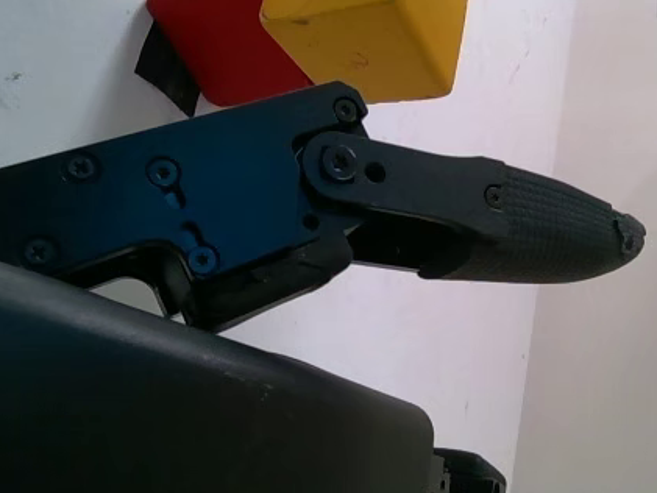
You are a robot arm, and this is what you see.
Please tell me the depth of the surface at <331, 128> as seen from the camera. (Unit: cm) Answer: About 9.6 centimeters
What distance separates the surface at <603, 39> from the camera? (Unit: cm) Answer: About 83.4 centimeters
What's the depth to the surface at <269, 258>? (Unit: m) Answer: About 0.088 meters
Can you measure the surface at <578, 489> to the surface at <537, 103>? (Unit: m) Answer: About 0.434 meters
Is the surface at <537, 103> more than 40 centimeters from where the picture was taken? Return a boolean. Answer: True
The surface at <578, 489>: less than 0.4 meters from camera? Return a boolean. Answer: False
